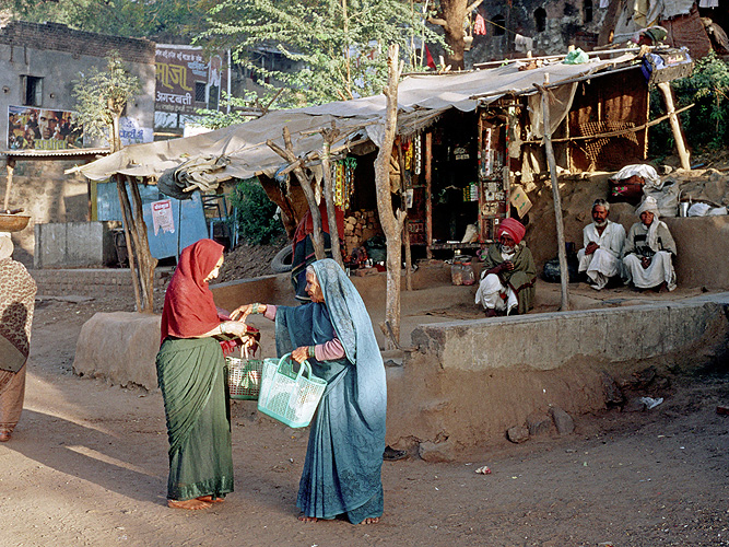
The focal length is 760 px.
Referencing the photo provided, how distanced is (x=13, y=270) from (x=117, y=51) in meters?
20.5

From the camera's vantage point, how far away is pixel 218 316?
4.42 metres

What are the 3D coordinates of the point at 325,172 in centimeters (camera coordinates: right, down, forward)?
(-37, -97, 730)

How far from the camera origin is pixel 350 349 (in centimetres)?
404

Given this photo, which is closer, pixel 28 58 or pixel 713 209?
pixel 713 209

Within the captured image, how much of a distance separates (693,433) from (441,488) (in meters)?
1.89

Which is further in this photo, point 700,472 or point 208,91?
point 208,91

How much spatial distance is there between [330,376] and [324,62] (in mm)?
11569

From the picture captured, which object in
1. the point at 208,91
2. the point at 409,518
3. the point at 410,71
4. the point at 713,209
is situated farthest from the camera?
the point at 208,91

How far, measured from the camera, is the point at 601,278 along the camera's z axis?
9.23m

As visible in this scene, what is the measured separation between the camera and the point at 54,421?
6.67 m

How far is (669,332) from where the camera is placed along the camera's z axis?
22.0 feet

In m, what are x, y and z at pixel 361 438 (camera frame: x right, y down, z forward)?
(-0.02, 0.88, 4.08)

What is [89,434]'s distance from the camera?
630 cm

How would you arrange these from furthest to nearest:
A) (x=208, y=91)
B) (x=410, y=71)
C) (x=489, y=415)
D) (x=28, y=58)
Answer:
(x=208, y=91)
(x=28, y=58)
(x=410, y=71)
(x=489, y=415)

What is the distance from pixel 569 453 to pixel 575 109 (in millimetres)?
7382

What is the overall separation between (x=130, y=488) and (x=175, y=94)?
24.9 metres

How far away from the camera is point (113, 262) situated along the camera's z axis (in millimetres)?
17082

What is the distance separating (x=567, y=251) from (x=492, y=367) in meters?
4.59

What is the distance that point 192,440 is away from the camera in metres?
4.24

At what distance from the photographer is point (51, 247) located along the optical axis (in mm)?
16907

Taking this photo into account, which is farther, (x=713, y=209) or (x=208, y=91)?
(x=208, y=91)

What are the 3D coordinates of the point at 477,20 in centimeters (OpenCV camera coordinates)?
(300, -674, 2027)
